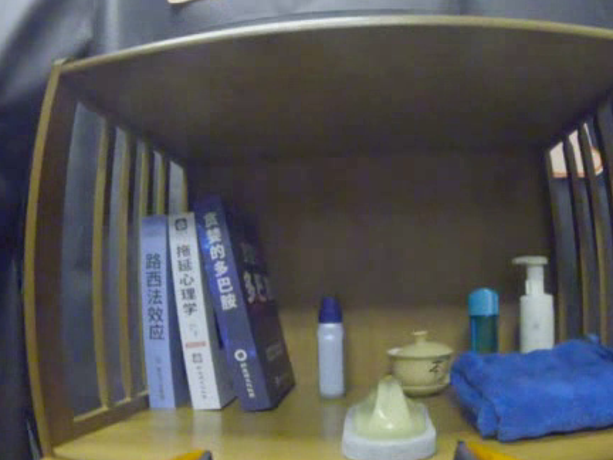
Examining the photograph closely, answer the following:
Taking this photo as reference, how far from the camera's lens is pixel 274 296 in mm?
648

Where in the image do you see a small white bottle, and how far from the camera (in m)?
[331,348], 0.536 m

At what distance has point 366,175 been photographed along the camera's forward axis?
676 mm

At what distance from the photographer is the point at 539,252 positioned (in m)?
0.615

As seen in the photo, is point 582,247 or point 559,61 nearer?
point 559,61

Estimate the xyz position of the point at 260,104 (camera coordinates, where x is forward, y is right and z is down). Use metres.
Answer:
(0.468, -0.049, -0.151)

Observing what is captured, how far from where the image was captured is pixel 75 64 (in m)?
0.350

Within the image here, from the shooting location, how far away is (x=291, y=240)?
2.200 feet

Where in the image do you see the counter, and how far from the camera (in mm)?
(267, 447), 351 mm

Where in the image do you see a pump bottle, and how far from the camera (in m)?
(537, 304), 0.517 m

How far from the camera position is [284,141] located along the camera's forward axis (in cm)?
60.0

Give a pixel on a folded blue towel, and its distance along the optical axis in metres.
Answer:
(558,386), 0.323 metres

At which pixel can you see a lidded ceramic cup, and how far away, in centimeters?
(422, 362), 50.1 centimeters

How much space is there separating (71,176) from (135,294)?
431mm

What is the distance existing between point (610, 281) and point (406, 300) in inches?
11.14

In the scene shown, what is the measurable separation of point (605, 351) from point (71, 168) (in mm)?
891

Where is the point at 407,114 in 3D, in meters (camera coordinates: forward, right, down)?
(0.501, 0.112, -0.152)

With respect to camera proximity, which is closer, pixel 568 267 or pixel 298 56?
pixel 298 56

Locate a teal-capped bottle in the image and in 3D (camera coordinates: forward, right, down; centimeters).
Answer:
(483,321), at (51.9, 21.2, 12.3)

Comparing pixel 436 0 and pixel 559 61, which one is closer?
pixel 559 61

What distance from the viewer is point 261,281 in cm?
58.5

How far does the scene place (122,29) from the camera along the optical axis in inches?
34.05

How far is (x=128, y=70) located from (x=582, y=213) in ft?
1.757
